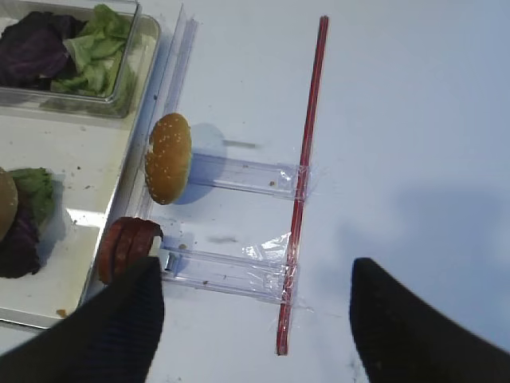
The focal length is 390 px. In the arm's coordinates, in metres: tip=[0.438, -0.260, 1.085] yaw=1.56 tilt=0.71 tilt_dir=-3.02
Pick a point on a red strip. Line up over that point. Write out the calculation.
Red strip: at (284, 322)
Where the gripper would land: (286, 304)
Gap right in the image ≈ -0.003 m
Gap up in the image ≈ -0.016 m
Image right, in the arm's axes = (cos(yaw), sin(yaw)) = (cos(1.56), sin(1.56)) = (0.011, 1.000)
Image up, in the arm's axes = (-sin(yaw), cos(yaw)) = (-1.000, 0.011)
Move = gap right × image right + gap up × image up = -0.003 × (0.011, 1.000) + (-0.016) × (-1.000, 0.011) = (0.016, -0.003) m
Goal = tip + move = (0.438, -0.260) + (0.016, -0.003) = (0.454, -0.263) m
Distance to move = √(0.016² + (-0.003)²) = 0.016 m
Already lined up (within 0.02 m)? 0.016 < 0.02, so yes
